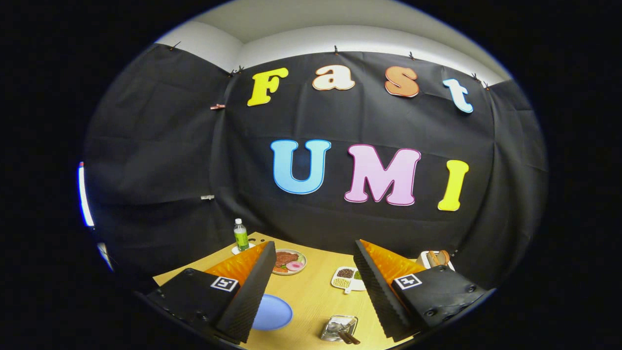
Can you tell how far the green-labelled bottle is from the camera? The camera is 0.680 meters from the green-labelled bottle.
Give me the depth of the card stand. This photo doesn't show any card stand.
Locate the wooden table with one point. (312, 293)
